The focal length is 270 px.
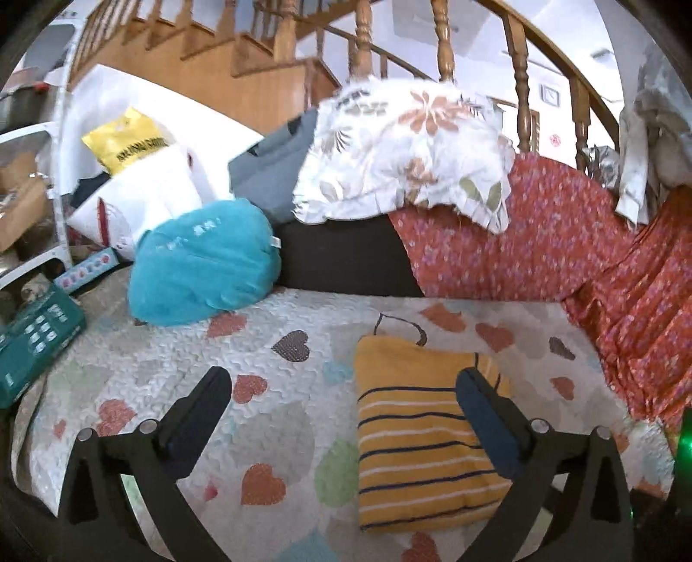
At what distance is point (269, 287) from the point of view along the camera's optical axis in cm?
58.9

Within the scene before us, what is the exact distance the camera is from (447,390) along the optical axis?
307 mm

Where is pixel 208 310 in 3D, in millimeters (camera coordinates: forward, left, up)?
(506, 282, -38)

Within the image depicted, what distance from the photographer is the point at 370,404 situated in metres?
0.294

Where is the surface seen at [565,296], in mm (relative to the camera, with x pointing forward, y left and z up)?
(548, -611, -11)

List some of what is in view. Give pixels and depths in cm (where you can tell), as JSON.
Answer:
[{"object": "heart-patterned quilt", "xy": [172, 371], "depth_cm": 38.9}, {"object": "teal cushion", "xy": [203, 268], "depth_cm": 48.6}, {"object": "small yellow sweater", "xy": [424, 432], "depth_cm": 25.8}, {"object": "green box", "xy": [34, 341]}, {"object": "floral white pillow", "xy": [406, 146], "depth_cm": 45.0}]

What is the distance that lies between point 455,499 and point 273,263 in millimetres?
541

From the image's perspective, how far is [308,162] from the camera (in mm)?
507

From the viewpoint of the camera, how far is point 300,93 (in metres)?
0.575

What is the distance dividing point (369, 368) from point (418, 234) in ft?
1.139

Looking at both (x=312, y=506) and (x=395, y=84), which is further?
(x=395, y=84)

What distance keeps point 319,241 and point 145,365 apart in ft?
1.555

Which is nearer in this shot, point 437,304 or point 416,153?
point 416,153

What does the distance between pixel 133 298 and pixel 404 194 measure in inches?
23.79

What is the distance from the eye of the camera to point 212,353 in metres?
0.444

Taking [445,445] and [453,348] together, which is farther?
[453,348]

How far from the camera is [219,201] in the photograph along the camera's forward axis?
55.7 cm

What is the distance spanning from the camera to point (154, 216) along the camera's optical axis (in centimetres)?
58.5
